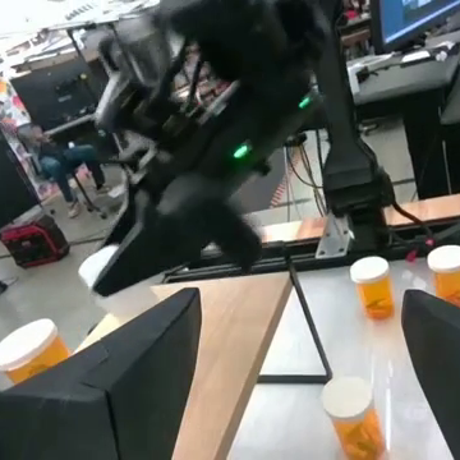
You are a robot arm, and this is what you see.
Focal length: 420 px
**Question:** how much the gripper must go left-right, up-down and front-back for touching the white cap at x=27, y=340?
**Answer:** To get to the white cap at x=27, y=340: 186 millimeters left, 121 millimeters down and 160 millimeters forward.

